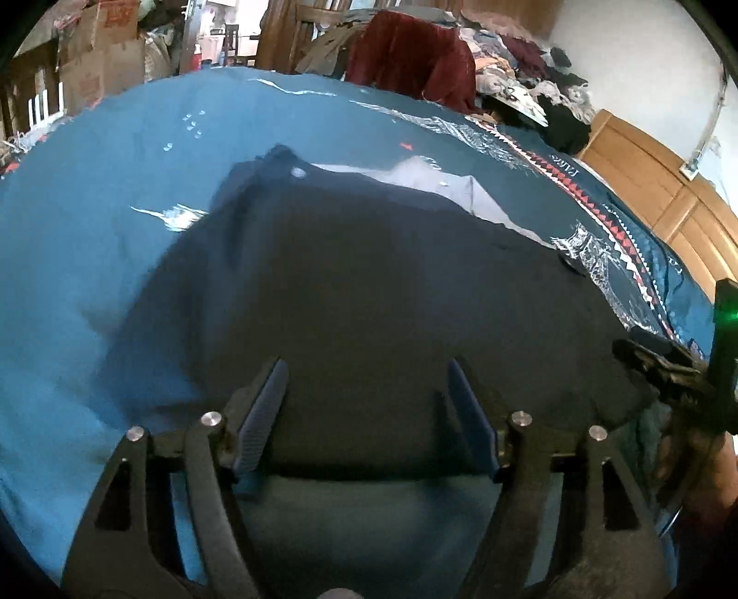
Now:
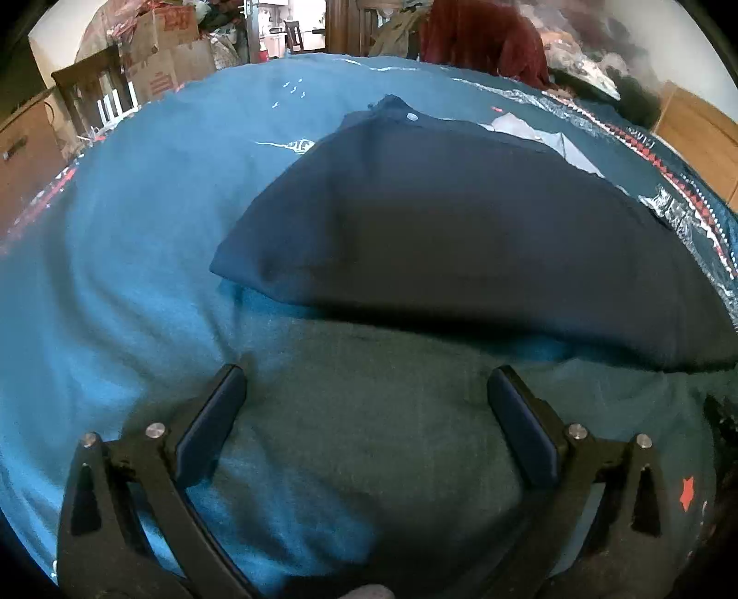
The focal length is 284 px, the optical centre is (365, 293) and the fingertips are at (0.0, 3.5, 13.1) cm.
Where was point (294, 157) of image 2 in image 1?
[166, 236]
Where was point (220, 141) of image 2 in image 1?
[96, 206]
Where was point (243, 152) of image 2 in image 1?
[116, 226]
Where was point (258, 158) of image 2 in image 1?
[130, 236]
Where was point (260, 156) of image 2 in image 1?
[134, 234]
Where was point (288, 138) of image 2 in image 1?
[167, 202]
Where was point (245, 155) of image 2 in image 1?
[117, 232]
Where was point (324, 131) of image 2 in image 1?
[208, 191]
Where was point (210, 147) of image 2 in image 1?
[83, 214]
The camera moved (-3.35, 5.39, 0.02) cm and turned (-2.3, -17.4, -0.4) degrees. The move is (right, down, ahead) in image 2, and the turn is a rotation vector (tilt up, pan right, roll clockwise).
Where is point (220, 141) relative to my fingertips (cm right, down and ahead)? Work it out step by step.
In image 1: (96, 206)
Lens distortion: too large to triangulate
Depth ≈ 21.0 cm
Right of the camera ≈ -13.3 cm
Down from the camera ≈ -14.1 cm
From the fingertips = (right, down, depth) − fingertips = (-13.3, -14.1, 21.0) − (0.0, 3.5, 13.1) = (-13.3, -17.6, 7.9) cm
Between the fingers? no
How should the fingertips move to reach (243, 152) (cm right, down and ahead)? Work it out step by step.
In image 1: (116, 226)
Lens distortion: too large to triangulate
Depth ≈ 19.4 cm
Right of the camera ≈ -9.8 cm
Down from the camera ≈ -11.4 cm
From the fingertips = (right, down, depth) − fingertips = (-9.8, -11.4, 19.4) − (0.0, 3.5, 13.1) = (-9.8, -14.9, 6.3) cm
Between the fingers? no
